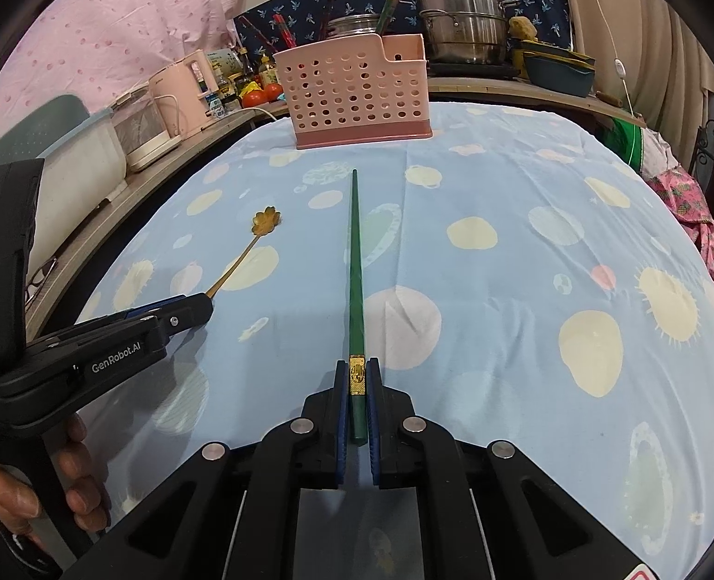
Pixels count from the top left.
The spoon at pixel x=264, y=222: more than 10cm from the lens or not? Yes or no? Yes.
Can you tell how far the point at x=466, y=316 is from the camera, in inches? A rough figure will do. Its depth is about 5in.
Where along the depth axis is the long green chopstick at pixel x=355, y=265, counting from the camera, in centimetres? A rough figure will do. Roughly 17cm from the viewpoint.
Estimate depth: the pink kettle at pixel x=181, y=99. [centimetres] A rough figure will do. Roughly 53cm.
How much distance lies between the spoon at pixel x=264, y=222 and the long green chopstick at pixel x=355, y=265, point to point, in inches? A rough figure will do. ~4in
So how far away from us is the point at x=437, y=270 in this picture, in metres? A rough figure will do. Roughly 0.16m.
